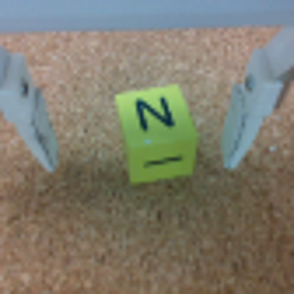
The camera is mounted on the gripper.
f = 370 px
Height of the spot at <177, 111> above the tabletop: 35 millimeters
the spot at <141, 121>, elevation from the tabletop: 35 millimeters
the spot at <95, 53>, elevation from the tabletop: 0 millimeters
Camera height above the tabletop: 174 millimeters
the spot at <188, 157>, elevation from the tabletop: 16 millimeters
